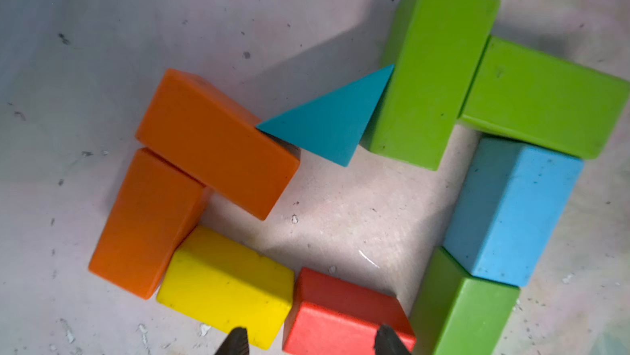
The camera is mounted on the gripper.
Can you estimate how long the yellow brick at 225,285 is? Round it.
about 6 cm
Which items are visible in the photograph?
The photograph shows orange, yellow, red, green and light-blue blocks, a teal triangular piece, and two dark gripper fingertips on a pale, speckled surface.
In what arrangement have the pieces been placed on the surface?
The pieces are arranged in a rough ring with an empty space in the middle.
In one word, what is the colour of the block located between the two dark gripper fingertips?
Red
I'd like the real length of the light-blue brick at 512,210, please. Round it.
about 6 cm
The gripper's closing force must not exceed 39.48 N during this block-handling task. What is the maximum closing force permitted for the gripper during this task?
The maximum permitted closing force is 39.48 N.
